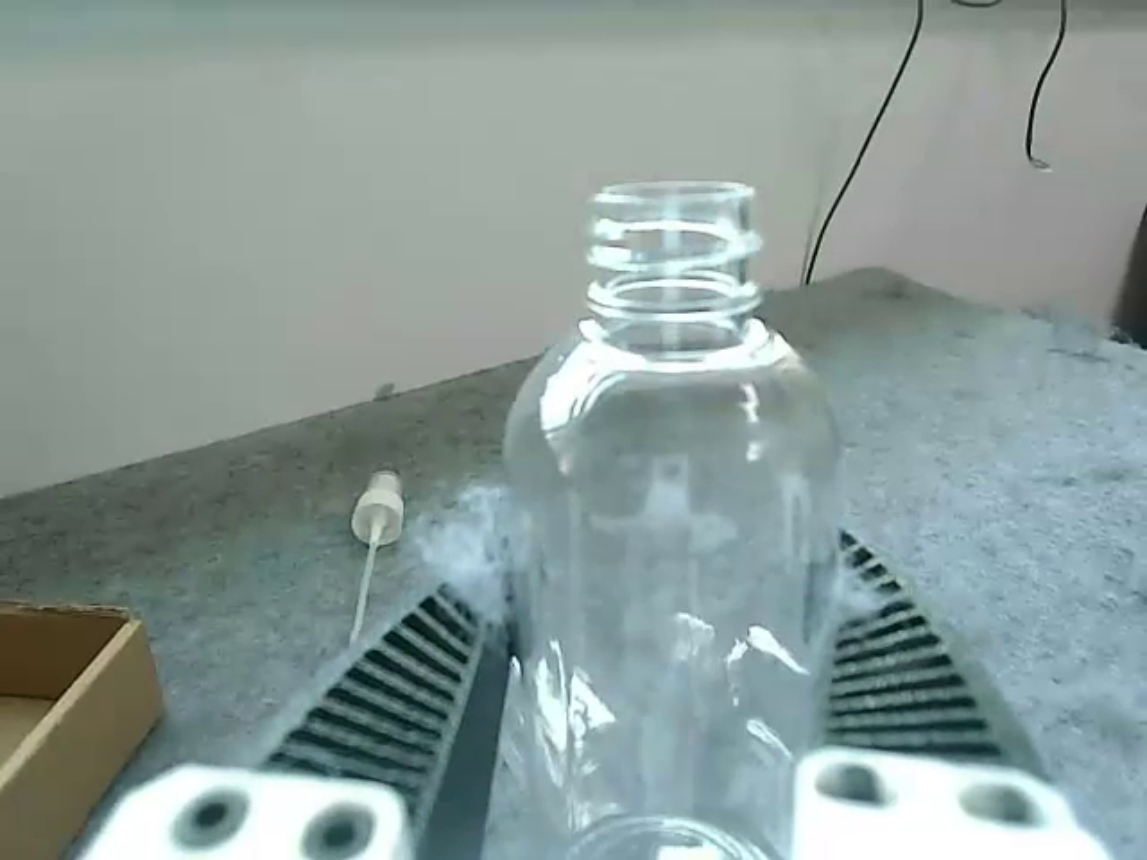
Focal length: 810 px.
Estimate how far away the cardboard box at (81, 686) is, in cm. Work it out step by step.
Real size ≈ 6.9 cm
Edges: (81, 608), (81, 828)
Apparent size = 828 − 608 = 220 px
Distance from the camera = focal length × real size / apparent size = 810 × 6.9 / 220 = 25.4 cm
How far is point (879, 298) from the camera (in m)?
0.678
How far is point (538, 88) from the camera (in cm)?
49.9
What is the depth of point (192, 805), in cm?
7.7
